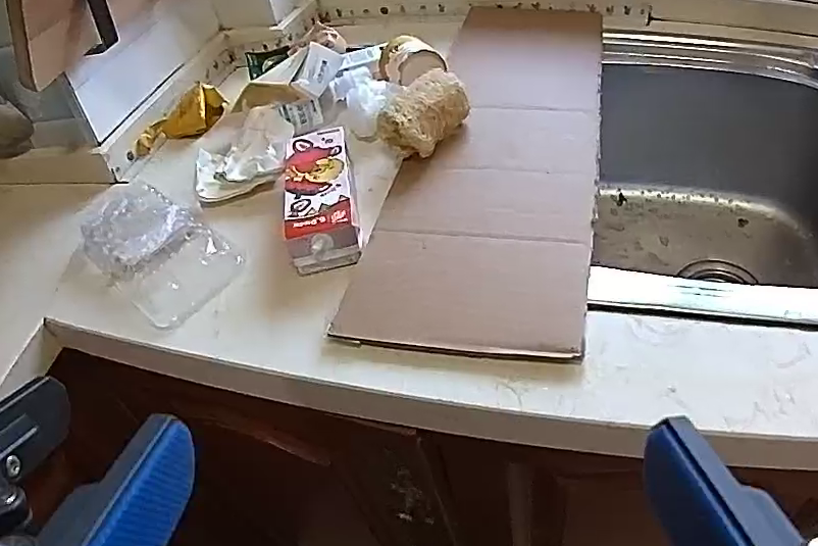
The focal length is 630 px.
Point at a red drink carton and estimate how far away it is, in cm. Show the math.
Pixel: (320, 199)
Edge pixels: (282, 206), (354, 196)
Apparent size = √((354 - 282)² + (206 - 196)²) = 73 px
Physical size ≈ 5.6 cm
Depth = focal length × physical size / apparent size = 630 × 5.6 / 73 = 48.3 cm
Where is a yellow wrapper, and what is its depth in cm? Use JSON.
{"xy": [192, 110], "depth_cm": 63.8}
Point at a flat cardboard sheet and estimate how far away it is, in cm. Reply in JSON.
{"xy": [488, 189], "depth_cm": 49.3}
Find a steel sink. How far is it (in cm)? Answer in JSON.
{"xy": [742, 179], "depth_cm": 70.1}
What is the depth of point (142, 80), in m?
0.652
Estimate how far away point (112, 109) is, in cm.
61.6
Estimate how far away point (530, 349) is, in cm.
37.7
